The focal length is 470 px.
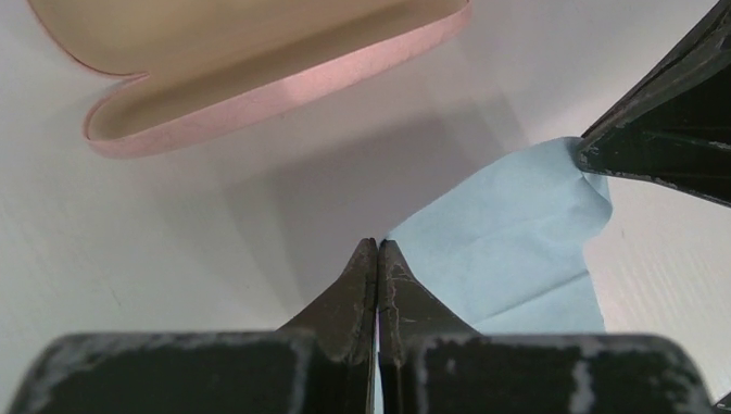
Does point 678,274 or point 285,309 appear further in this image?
point 678,274

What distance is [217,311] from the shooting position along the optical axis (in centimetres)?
20.6

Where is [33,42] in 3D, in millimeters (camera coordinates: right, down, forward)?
(-144, -71, 206)

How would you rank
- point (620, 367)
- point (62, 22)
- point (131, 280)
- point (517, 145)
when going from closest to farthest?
point (620, 367)
point (62, 22)
point (131, 280)
point (517, 145)

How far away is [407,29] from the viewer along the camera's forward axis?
17.7cm

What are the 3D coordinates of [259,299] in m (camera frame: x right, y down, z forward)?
(-0.047, 0.041, 0.209)

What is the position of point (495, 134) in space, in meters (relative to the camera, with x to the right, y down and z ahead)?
(0.065, -0.036, 0.231)

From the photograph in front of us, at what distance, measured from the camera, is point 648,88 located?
5.79 inches

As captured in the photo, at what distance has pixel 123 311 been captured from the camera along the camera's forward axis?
0.20 m

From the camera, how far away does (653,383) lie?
0.103ft

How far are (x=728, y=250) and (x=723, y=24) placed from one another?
174 millimetres

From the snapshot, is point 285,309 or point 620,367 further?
point 285,309

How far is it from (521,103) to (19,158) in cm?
23.0

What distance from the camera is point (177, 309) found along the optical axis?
0.20 meters

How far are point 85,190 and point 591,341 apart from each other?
0.715 ft

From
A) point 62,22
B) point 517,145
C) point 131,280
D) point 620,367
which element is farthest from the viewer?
point 517,145

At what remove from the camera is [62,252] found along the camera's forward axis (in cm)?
20.0

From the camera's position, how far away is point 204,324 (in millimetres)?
205

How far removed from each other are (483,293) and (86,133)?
0.17m

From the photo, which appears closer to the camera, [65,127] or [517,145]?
[65,127]

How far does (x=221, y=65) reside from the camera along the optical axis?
8.14 inches

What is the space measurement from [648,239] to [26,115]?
0.30m
